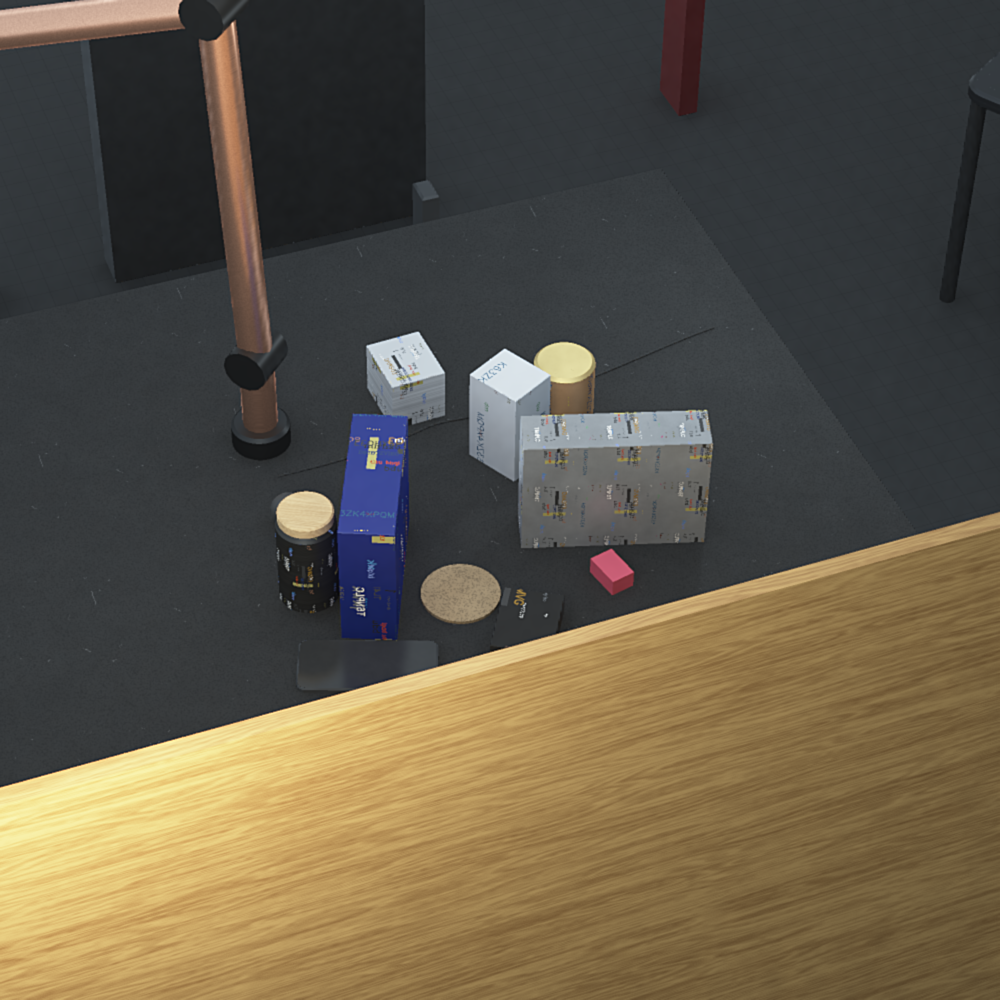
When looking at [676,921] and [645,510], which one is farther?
[645,510]

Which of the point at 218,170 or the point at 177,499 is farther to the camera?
the point at 177,499

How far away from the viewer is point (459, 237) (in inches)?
142.38

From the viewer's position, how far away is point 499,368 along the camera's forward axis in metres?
3.23

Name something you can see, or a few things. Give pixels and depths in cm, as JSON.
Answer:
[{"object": "box", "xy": [406, 378], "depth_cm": 330.4}]

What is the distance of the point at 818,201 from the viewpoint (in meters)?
5.06

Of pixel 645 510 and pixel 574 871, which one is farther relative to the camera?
pixel 645 510

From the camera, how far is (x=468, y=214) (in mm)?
3652

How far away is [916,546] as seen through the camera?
8.825ft

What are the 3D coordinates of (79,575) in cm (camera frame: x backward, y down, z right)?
(-315.6, 8.8, -48.9)

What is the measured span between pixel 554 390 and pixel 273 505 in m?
0.37

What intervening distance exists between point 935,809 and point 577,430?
0.59m

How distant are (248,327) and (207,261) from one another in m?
1.76

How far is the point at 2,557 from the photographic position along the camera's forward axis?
3.17 metres

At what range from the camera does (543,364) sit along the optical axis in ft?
10.72

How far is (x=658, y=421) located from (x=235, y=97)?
608mm

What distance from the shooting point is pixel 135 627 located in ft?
10.16

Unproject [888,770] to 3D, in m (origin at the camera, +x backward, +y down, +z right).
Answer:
(-2.924, 0.291, 0.419)
